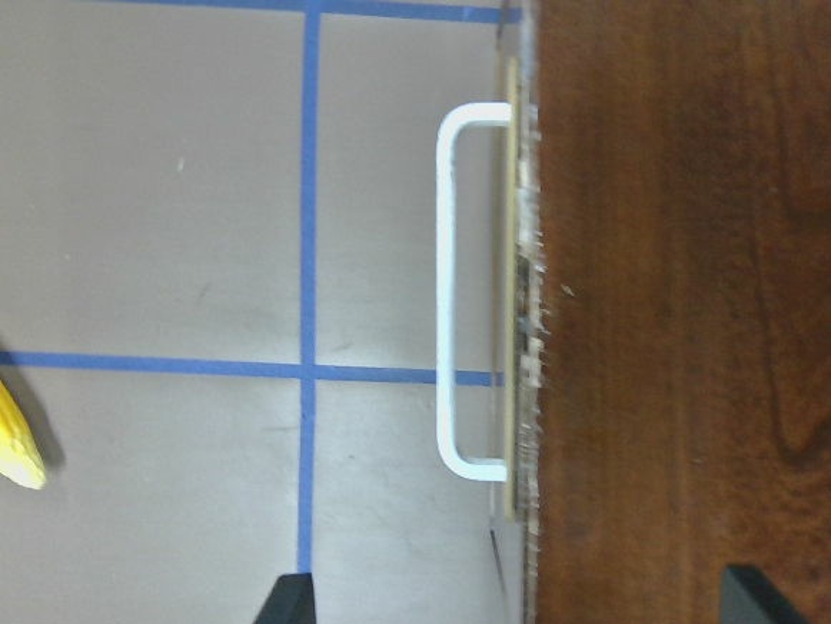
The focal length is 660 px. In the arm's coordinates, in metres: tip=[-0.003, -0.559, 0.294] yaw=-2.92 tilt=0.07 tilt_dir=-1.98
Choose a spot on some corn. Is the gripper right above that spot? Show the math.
Corn: at (20, 461)
Going straight down, the gripper lands at: (464, 405)
Gap right in the picture ≈ -0.293 m
Gap up in the picture ≈ -0.028 m
Picture right, in the arm's axes = (cos(yaw), sin(yaw)) = (cos(-2.92), sin(-2.92)) = (-0.976, -0.220)
Picture up, in the arm's axes = (-sin(yaw), cos(yaw)) = (0.220, -0.976)
Move = gap right · picture right + gap up · picture up = -0.293 · (-0.976, -0.220) + (-0.028) · (0.220, -0.976) = (0.280, 0.092) m
Goal = tip + move = (-0.003, -0.559) + (0.280, 0.092) = (0.277, -0.467) m
Distance to move = √(0.280² + 0.092²) = 0.295 m
Lined up (within 0.02 m)? 0.295 ≥ 0.02, so no
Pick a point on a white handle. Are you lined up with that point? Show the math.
White handle: at (475, 113)
Going straight down, the gripper lands at: (464, 405)
Gap right in the picture ≈ 0.004 m
Gap up in the picture ≈ 0.162 m
Picture right, in the arm's axes = (cos(yaw), sin(yaw)) = (cos(-2.92), sin(-2.92)) = (-0.976, -0.220)
Picture up, in the arm's axes = (-sin(yaw), cos(yaw)) = (0.220, -0.976)
Move = gap right · picture right + gap up · picture up = 0.004 · (-0.976, -0.220) + 0.162 · (0.220, -0.976) = (0.032, -0.159) m
Goal = tip + move = (-0.003, -0.559) + (0.032, -0.159) = (0.029, -0.718) m
Distance to move = √(0.032² + (-0.159)²) = 0.162 m
Lined up (within 0.02 m)? 0.162 ≥ 0.02, so no
